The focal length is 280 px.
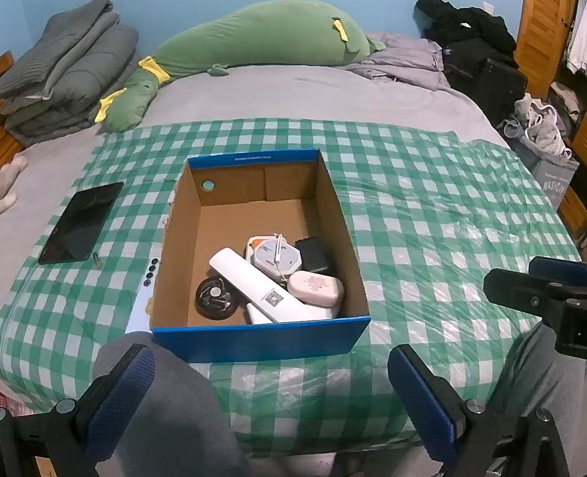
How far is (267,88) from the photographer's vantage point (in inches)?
33.85

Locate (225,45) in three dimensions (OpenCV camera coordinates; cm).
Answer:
(-24.6, -77.3, 91.1)

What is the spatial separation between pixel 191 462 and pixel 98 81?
3.724 feet

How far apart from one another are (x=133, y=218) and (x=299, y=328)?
1.406 feet

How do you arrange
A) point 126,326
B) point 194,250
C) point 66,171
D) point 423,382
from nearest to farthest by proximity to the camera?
point 423,382 < point 126,326 < point 194,250 < point 66,171

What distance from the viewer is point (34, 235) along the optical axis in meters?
0.49

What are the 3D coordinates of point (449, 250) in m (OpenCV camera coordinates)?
(0.285, 0.016, 0.461)

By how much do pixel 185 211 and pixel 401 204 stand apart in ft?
1.31

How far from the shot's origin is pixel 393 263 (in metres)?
0.45

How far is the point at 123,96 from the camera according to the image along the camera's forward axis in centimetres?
72.4

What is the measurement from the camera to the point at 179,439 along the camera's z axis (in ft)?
0.64

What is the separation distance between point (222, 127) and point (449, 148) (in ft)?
2.03

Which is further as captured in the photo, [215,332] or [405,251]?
[405,251]

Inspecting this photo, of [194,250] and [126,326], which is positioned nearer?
[126,326]

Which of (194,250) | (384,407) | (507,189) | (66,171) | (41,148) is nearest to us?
(384,407)

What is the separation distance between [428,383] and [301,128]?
700 mm

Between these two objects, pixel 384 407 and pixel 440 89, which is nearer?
pixel 384 407

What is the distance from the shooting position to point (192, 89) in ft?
2.91

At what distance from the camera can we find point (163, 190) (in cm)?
55.5

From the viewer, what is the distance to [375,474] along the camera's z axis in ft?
1.74

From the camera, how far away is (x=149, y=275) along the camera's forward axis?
1.369 feet

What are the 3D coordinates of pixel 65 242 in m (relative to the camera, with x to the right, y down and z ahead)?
(-0.495, -0.003, 0.470)

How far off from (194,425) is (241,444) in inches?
5.13
